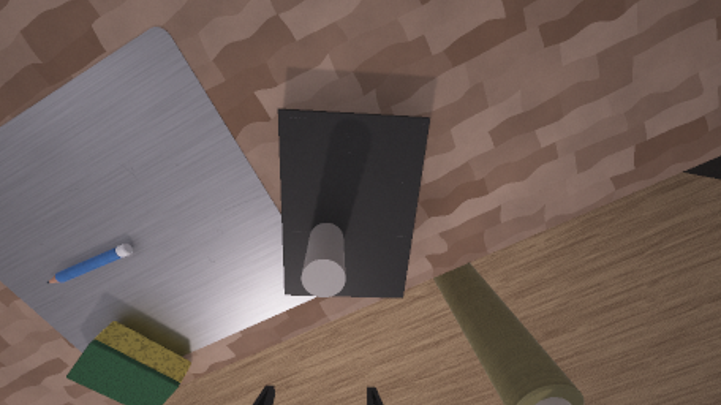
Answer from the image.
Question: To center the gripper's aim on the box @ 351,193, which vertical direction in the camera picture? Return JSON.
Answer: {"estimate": "up"}

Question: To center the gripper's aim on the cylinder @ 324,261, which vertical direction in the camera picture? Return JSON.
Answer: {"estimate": "up"}

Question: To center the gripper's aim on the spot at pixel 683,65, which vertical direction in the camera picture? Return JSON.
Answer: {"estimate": "up"}

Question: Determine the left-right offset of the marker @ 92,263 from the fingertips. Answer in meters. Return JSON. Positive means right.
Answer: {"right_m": -0.234}

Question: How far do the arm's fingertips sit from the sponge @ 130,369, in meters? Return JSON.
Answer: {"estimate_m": 0.292}

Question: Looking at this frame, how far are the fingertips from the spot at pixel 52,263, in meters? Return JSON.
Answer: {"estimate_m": 0.334}

